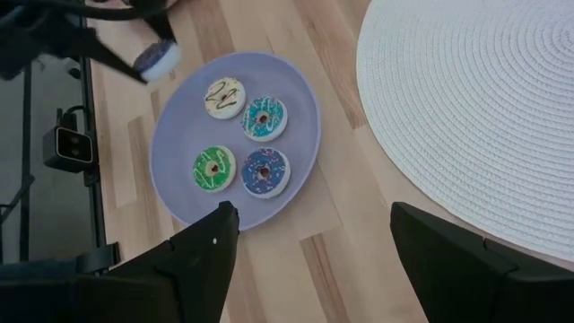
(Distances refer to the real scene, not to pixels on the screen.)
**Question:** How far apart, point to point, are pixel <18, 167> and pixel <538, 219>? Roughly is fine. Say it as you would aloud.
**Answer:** two hundred twenty-four centimetres

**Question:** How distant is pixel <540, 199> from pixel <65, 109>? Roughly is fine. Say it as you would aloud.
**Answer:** fifty-four centimetres

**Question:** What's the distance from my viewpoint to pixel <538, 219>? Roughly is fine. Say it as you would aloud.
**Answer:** twenty-two centimetres

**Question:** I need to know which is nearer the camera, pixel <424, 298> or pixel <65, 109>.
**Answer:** pixel <424, 298>

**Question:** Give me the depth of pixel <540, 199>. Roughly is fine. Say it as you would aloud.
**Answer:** twenty-two centimetres

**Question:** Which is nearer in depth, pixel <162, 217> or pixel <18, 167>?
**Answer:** pixel <162, 217>

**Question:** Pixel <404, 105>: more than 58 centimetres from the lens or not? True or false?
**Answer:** false

